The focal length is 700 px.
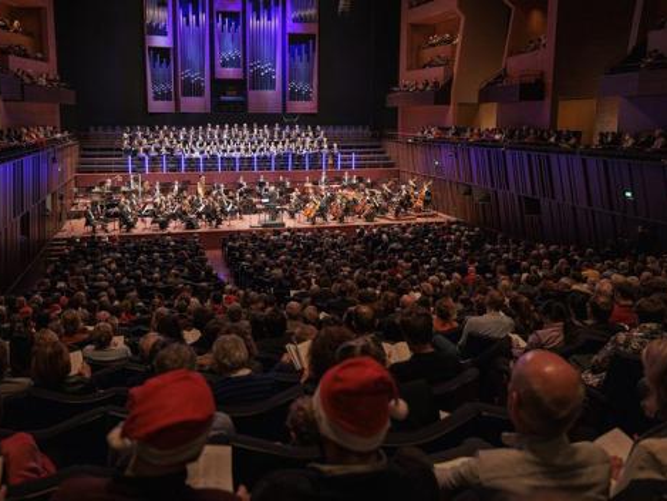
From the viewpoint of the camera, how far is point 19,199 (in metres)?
14.3

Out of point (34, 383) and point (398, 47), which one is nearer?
point (34, 383)

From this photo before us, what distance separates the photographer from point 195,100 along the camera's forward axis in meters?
29.9

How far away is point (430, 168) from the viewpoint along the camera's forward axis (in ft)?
80.8

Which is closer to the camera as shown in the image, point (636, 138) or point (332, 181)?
point (636, 138)

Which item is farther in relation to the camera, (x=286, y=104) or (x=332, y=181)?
(x=286, y=104)

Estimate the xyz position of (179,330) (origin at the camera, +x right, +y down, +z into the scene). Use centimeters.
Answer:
(-126, 66, 567)

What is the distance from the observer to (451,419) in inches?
130

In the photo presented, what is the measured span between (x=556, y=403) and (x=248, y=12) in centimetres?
3024

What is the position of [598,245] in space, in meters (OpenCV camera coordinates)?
(6.07, -0.11, 16.40)

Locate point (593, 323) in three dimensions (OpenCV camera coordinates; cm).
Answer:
(202, 57, 556)

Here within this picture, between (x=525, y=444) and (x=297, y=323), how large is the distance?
3.84 metres

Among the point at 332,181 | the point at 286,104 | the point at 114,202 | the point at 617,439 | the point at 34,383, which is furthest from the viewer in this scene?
the point at 286,104

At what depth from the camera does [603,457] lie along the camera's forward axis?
7.66 feet

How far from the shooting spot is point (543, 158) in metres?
17.9

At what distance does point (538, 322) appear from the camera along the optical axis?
6.05m

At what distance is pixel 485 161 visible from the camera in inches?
819

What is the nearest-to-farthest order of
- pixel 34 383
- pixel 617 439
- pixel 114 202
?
pixel 617 439
pixel 34 383
pixel 114 202

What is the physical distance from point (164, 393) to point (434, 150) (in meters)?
22.8

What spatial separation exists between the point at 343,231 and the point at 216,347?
655 inches

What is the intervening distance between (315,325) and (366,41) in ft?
90.1

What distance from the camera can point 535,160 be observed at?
1834 centimetres

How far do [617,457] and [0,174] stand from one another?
1242 centimetres
